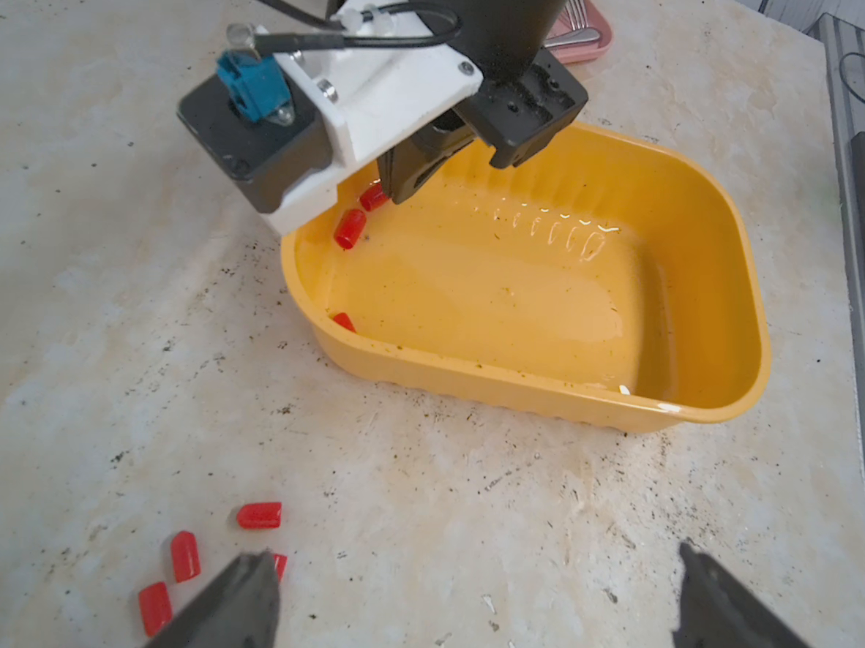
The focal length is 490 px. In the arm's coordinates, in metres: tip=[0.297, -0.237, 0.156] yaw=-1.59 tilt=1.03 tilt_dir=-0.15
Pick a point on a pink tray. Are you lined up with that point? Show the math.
Pink tray: pixel (581, 54)
Where the gripper would land if it went straight down: (392, 589)
Gap right in the picture ≈ 0.140 m
Gap up in the picture ≈ 0.377 m
Picture right, in the arm's axes = (cos(yaw), sin(yaw)) = (cos(-1.59), sin(-1.59)) = (-0.019, -1.000)
Picture up, in the arm's axes = (-sin(yaw), cos(yaw)) = (1.000, -0.019)
Move = gap right × picture right + gap up × picture up = 0.140 × (-0.019, -1.000) + 0.377 × (1.000, -0.019) = (0.374, -0.147) m
Goal = tip + move = (0.297, -0.237) + (0.374, -0.147) = (0.671, -0.384) m
Distance to move = √(0.374² + (-0.147)²) = 0.402 m
Lined up (within 0.02 m)? 0.402 ≥ 0.02, so no
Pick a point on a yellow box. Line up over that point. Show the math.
Yellow box: pixel (556, 286)
Where the gripper would land if it went straight down: (392, 589)
Gap right in the picture ≈ 0.093 m
Gap up in the picture ≈ 0.154 m
Picture right, in the arm's axes = (cos(yaw), sin(yaw)) = (cos(-1.59), sin(-1.59)) = (-0.019, -1.000)
Picture up, in the arm's axes = (-sin(yaw), cos(yaw)) = (1.000, -0.019)
Move = gap right × picture right + gap up × picture up = 0.093 × (-0.019, -1.000) + 0.154 × (1.000, -0.019) = (0.152, -0.096) m
Goal = tip + move = (0.297, -0.237) + (0.152, -0.096) = (0.449, -0.333) m
Distance to move = √(0.152² + (-0.096)²) = 0.180 m
Lined up before moving (within 0.02 m)? 0.180 ≥ 0.02, so no
